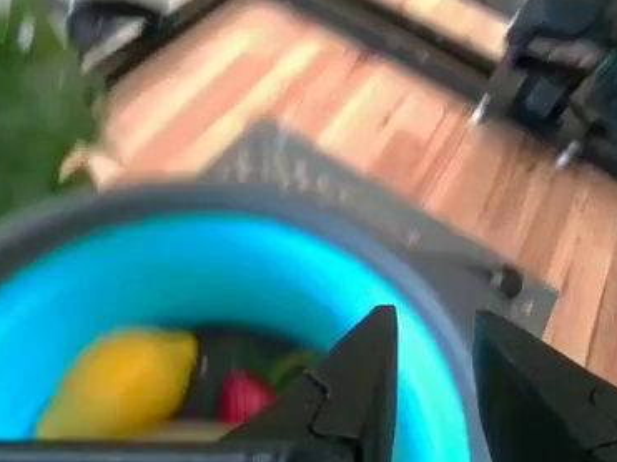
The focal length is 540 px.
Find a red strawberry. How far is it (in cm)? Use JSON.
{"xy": [246, 393], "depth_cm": 22.6}
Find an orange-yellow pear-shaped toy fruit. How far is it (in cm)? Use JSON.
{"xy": [125, 383], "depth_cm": 20.7}
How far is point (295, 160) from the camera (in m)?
0.332
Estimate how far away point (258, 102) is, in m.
0.537
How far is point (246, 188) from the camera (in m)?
0.217
